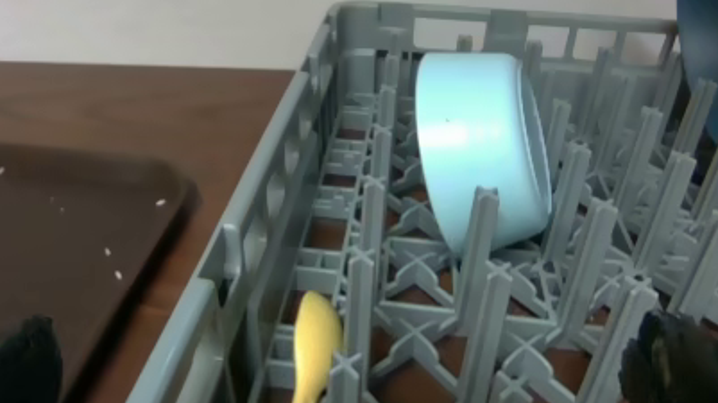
Prompt: What is the forward (approach-axis) distance from the jaw tips to the light-blue cup at <477, 115>, in metres? Number only.
Response: 0.192

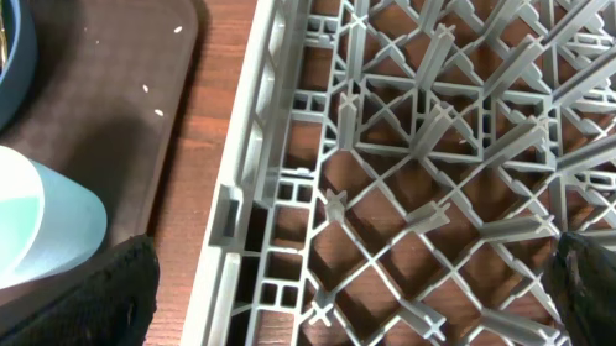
Prompt: What is the forward (approach-axis) distance from the jaw tips to the light-blue cup at <22, 195>, in metres? Number only.
Response: 0.146

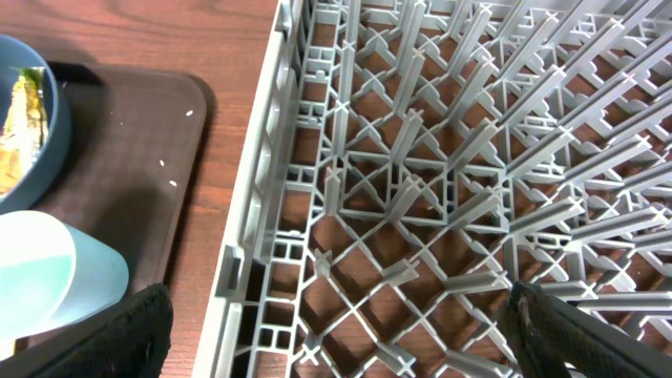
Prompt: What is the forward (approach-axis) distance from the jaw tips to the light-blue cup at <61, 300>, in metres? Number only.
Response: 0.078

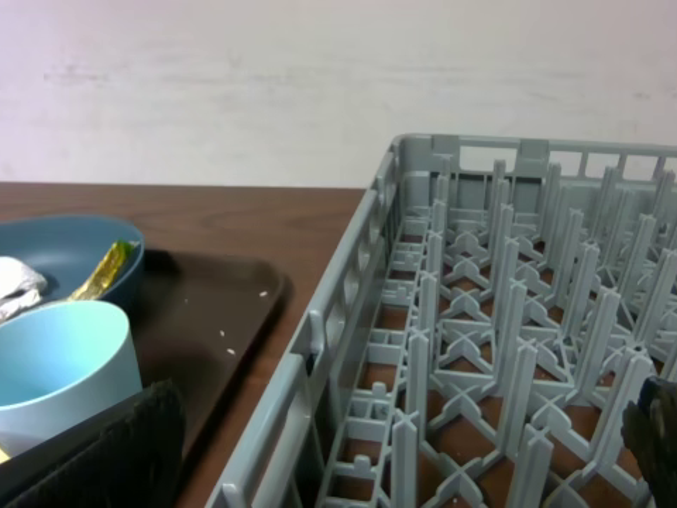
Prompt: What is the forward (approach-axis) distance from the jaw tips to the light-blue cup at <45, 371>, in metres? Number only.
Response: 0.136

